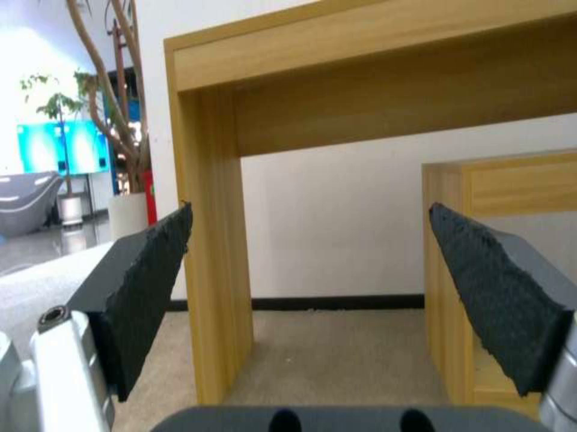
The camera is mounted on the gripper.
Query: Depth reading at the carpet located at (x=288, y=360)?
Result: 101.7 centimetres.
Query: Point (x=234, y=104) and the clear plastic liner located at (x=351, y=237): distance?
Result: No clear plastic liner in this image.
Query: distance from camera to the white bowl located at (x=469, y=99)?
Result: No white bowl visible.
